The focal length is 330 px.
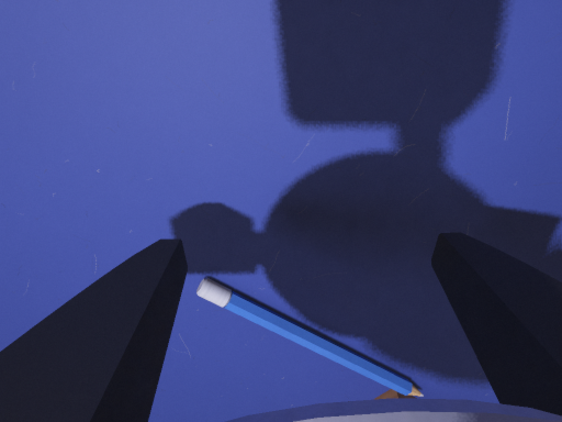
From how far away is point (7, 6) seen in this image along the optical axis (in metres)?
0.10

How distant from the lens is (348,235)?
0.14 meters

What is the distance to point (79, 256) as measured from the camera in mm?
153

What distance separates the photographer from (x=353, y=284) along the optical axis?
15.8cm

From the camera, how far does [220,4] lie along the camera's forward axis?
101 mm

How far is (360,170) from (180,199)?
74mm

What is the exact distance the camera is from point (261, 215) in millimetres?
139

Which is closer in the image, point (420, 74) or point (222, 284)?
point (420, 74)

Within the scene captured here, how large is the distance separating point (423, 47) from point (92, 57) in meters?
0.11

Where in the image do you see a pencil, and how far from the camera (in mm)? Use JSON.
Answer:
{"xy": [303, 336], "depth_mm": 167}

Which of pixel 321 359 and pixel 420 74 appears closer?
pixel 420 74

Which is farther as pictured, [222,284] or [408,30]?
[222,284]

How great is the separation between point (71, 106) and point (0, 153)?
0.125 ft

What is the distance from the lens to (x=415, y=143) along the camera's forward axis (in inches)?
4.80

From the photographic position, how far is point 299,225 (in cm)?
14.2

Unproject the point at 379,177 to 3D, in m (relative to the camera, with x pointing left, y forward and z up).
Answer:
(-0.039, 0.129, 0.013)

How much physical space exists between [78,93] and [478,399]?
266mm

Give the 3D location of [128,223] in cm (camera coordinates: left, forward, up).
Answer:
(6.6, 14.3, -0.5)
